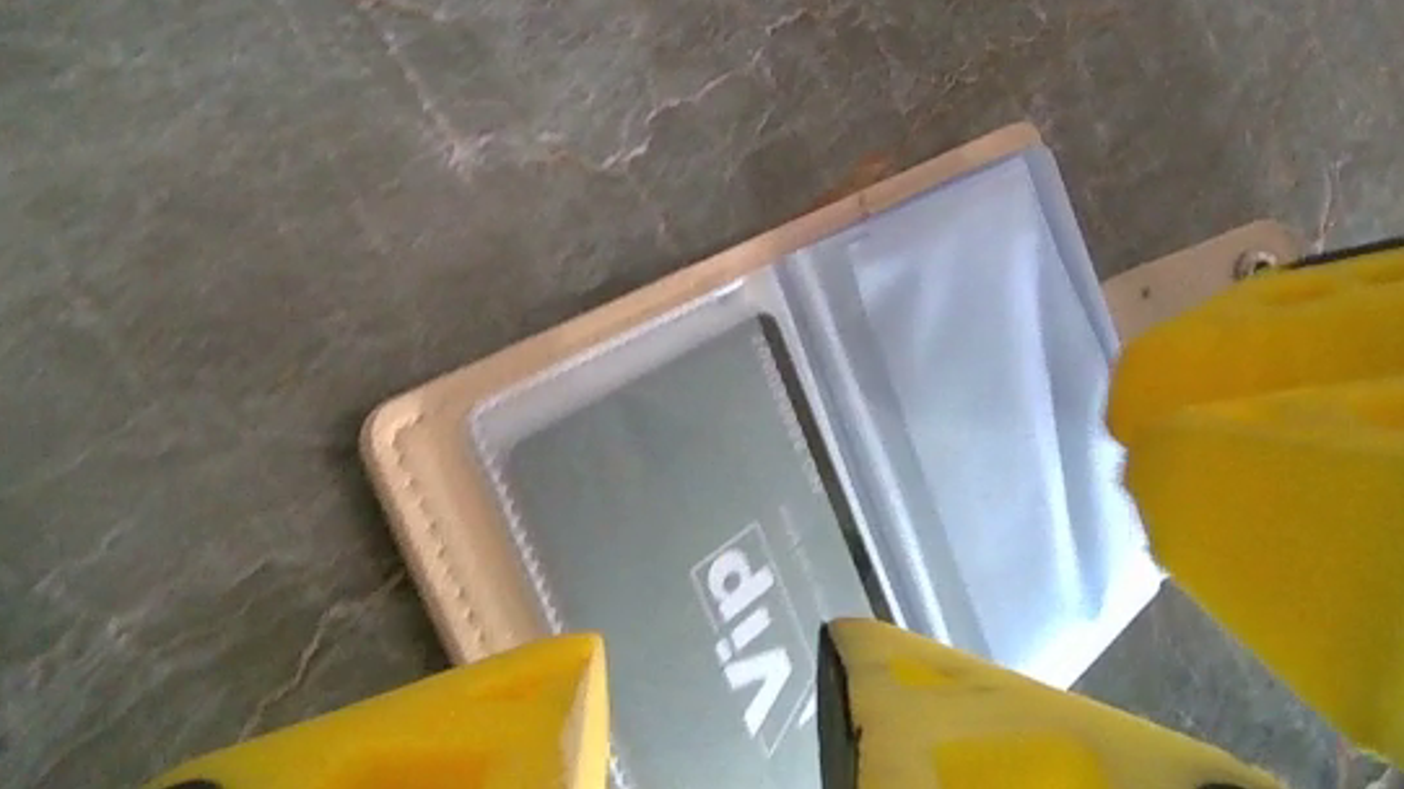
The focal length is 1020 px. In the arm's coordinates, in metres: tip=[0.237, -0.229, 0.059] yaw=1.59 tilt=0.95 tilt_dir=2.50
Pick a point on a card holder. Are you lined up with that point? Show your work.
Card holder: at (411, 491)
Going straight down, the gripper lands at: (471, 645)
Offset right in the picture ≈ -0.011 m
Offset up in the picture ≈ 0.019 m
Picture right, in the arm's axes = (cos(yaw), sin(yaw)) = (cos(1.59), sin(1.59)) = (-0.019, 1.000)
Picture up, in the arm's axes = (-sin(yaw), cos(yaw)) = (-1.000, -0.019)
Move = offset right * picture right + offset up * picture up = -0.011 * (-0.019, 1.000) + 0.019 * (-1.000, -0.019) = (-0.019, -0.011) m
Goal = tip + move = (0.237, -0.229) + (-0.019, -0.011) = (0.218, -0.240) m
Length of the move = sqrt((-0.019)^2 + (-0.011)^2) = 0.022 m
Lined up (within 0.02 m)? 0.022 >= 0.02, so no
